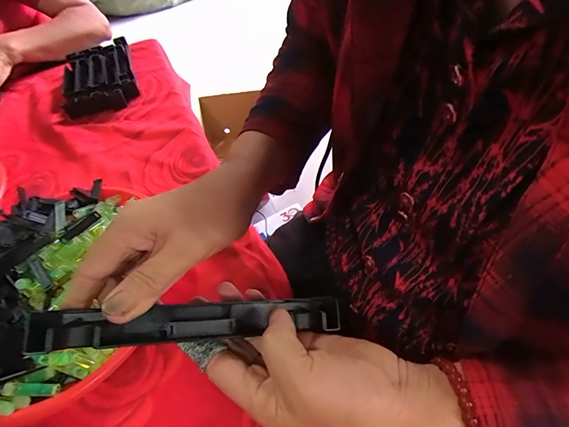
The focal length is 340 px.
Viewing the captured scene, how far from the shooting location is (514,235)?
0.160 metres

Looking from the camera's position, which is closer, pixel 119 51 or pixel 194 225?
pixel 194 225

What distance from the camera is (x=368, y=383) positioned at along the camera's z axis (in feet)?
0.637

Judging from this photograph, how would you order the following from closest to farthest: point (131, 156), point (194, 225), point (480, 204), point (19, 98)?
point (480, 204) < point (194, 225) < point (131, 156) < point (19, 98)

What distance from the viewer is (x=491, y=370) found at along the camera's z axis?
21.0 cm

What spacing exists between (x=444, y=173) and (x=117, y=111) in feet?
1.810

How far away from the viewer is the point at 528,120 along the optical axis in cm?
15.3

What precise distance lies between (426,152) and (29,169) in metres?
0.550

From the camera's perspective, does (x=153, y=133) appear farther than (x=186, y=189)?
Yes

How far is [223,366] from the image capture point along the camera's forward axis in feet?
0.741

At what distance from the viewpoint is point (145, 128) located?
1.778 feet

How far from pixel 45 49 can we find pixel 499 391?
2.928 feet

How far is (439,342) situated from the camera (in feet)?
0.920

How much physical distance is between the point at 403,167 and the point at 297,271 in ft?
0.773

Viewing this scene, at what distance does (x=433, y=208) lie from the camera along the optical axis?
0.221 m

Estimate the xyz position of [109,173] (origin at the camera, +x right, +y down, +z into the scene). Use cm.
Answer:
(-24.5, -5.6, 47.9)

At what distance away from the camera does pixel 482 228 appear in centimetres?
18.5

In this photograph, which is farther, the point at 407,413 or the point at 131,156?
the point at 131,156

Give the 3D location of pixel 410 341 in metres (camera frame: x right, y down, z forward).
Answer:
(0.108, 0.110, 0.295)

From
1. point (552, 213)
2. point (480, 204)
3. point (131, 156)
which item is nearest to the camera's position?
point (552, 213)

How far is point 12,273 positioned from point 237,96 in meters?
1.177

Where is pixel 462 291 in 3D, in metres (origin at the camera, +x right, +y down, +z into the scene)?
(0.122, 0.053, 0.234)

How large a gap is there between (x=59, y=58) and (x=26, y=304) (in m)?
0.635
